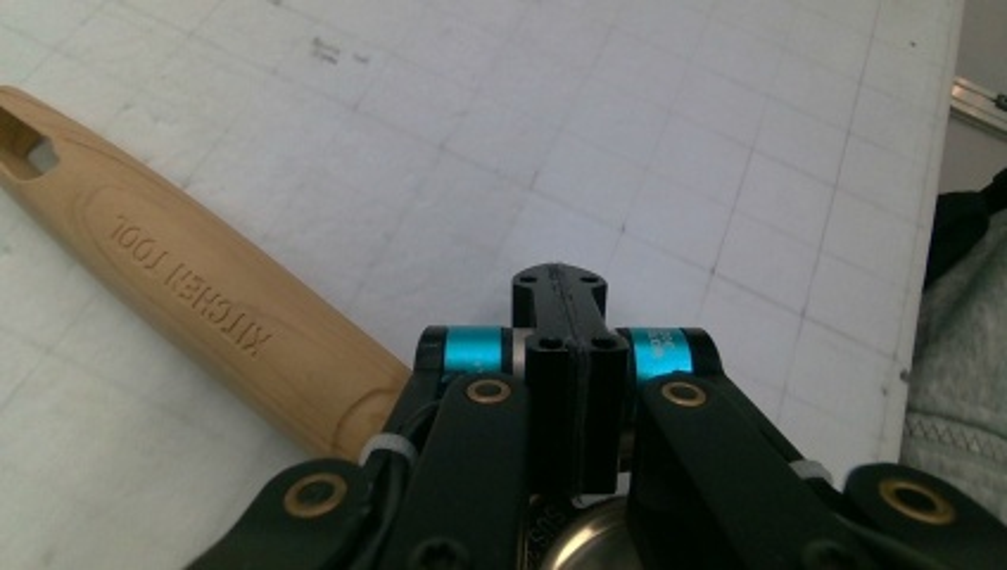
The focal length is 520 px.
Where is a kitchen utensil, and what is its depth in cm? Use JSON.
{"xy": [203, 309], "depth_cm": 9.5}
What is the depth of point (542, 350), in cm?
7.3
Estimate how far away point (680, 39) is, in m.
0.147
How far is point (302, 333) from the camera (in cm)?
8.5
